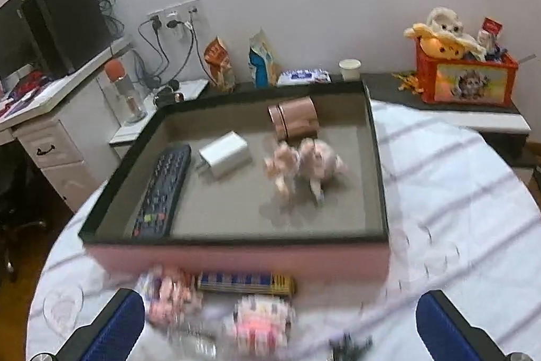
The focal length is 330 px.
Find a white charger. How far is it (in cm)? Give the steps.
Pixel: (224, 154)
Edge pixels: (205, 165), (246, 142)
Apparent size = sqrt((246 - 205)^2 + (165 - 142)^2) = 47 px
Physical size ≈ 5.4 cm
Distance from the camera = focal length * physical size / apparent size = 330 * 5.4 / 47 = 37.9 cm
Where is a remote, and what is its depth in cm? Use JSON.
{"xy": [159, 202], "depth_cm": 34.5}
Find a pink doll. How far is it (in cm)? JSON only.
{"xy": [320, 164], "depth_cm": 30.8}
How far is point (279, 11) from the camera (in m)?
1.047
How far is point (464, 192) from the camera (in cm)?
28.7
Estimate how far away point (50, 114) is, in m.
0.867
